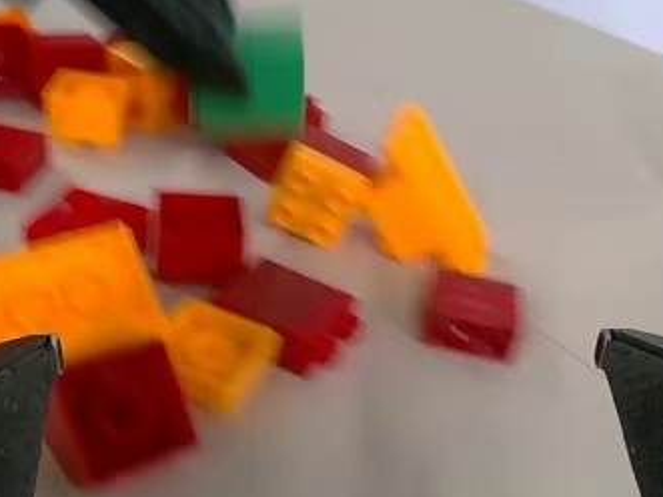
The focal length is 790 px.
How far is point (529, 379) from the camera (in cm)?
26.2
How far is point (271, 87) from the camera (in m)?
0.275
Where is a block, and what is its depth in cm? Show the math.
Pixel: (119, 417)
Edge pixels: (94, 357), (132, 469)
Size in pixels = sqrt((132 - 94)**2 + (469 - 357)**2) = 118 px
True size ~ 2.8 cm
Depth = focal length * true size / size in pixels = 790 * 2.8 / 118 = 18.7 cm
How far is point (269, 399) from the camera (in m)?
0.237
